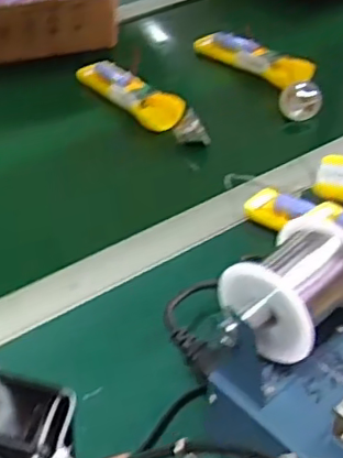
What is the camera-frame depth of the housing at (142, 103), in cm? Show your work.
Edges: (76, 70), (210, 140)
True size across the view ≈ 18.3 cm
Size in the image = √((210 - 76)² + (140 - 70)²) = 151 px
Focal length ≈ 670 px
Depth = focal length · true size / size in the image = 670 · 18.3 / 151 = 81.2 cm
